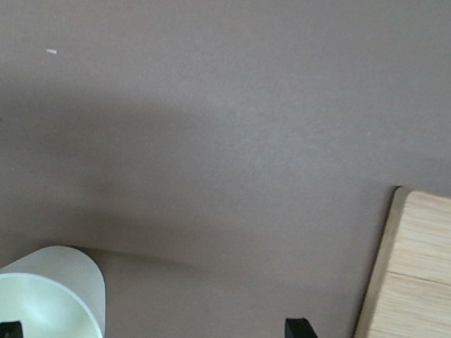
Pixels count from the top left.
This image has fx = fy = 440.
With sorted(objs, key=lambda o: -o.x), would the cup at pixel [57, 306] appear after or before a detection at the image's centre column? after
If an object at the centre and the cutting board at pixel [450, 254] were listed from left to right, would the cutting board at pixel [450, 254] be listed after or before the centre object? after
